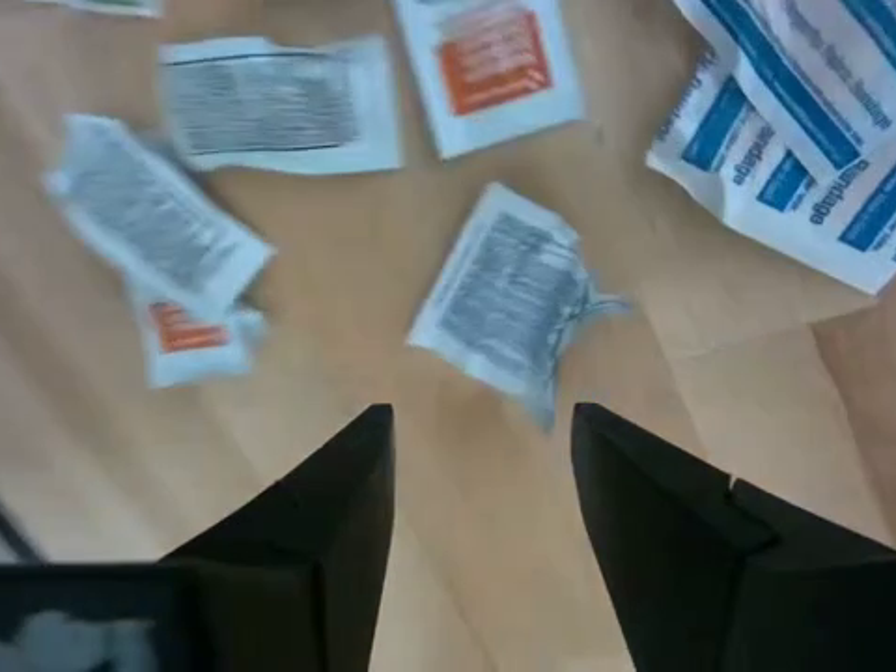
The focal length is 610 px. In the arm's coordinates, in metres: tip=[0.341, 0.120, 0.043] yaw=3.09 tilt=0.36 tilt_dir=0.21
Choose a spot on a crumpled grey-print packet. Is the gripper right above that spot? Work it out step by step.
Crumpled grey-print packet: pixel (508, 299)
Spot straight below the gripper: (547, 331)
Offset right in the image: about -0.009 m
Offset up in the image: about 0.007 m
Image right, in the arm's axes = (cos(yaw), sin(yaw)) = (cos(3.09), sin(3.09)) = (-0.999, 0.052)
Image up, in the arm's axes = (-sin(yaw), cos(yaw)) = (-0.052, -0.999)
Move = offset right * image right + offset up * image up = -0.009 * (-0.999, 0.052) + 0.007 * (-0.052, -0.999) = (0.009, -0.007) m
Goal = tip + move = (0.341, 0.120) + (0.009, -0.007) = (0.350, 0.113) m
Distance to move = sqrt(0.009^2 + (-0.007)^2) = 0.011 m
Lined up (within 0.02 m)? 0.011 < 0.02, so yes
